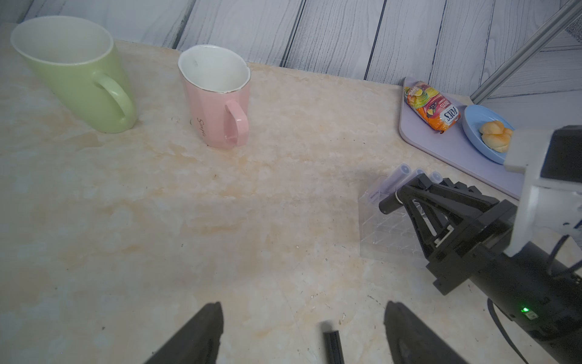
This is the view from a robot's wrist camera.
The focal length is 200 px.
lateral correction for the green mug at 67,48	left
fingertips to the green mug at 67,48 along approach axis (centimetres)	21.0
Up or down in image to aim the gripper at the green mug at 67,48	up
